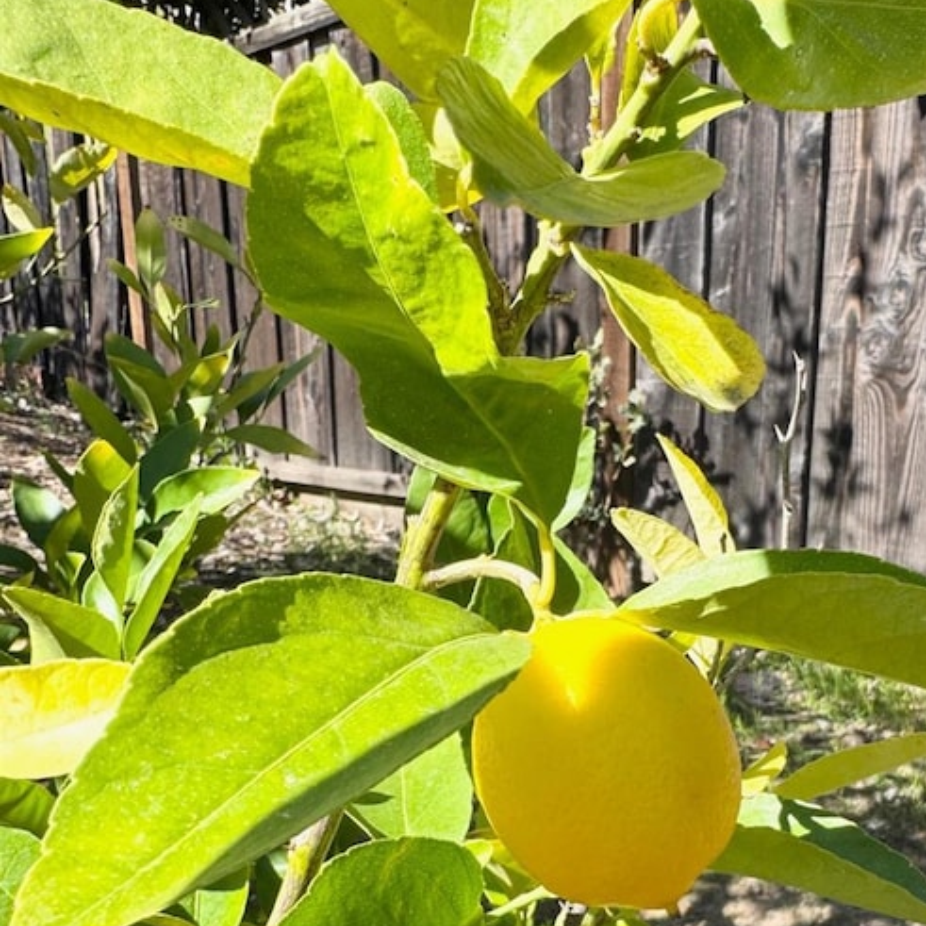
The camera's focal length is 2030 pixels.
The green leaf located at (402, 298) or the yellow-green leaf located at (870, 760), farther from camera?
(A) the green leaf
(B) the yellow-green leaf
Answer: B
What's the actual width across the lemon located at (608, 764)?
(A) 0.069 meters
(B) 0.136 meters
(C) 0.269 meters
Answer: A
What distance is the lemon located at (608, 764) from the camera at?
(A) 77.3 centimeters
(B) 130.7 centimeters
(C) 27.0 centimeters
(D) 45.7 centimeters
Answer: D
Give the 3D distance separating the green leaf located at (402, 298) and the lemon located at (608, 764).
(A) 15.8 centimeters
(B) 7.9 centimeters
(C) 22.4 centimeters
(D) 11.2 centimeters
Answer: D
